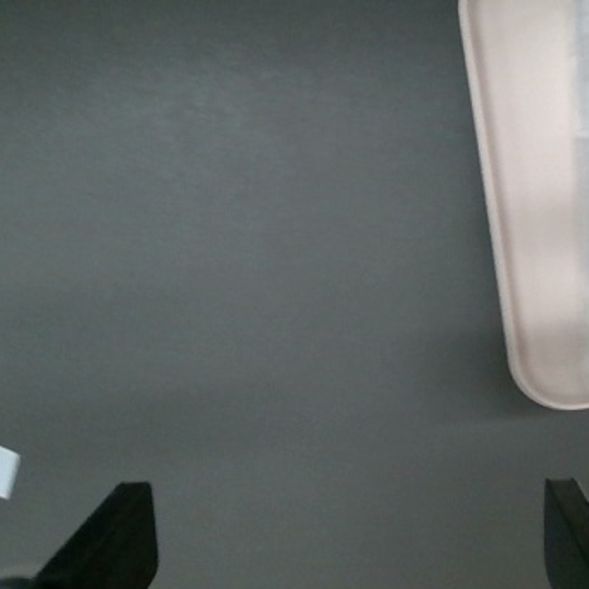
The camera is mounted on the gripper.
- Robot, is the small white scrap @ (x=2, y=469) under 10 inches from your finger tips? Return a boolean.
- False
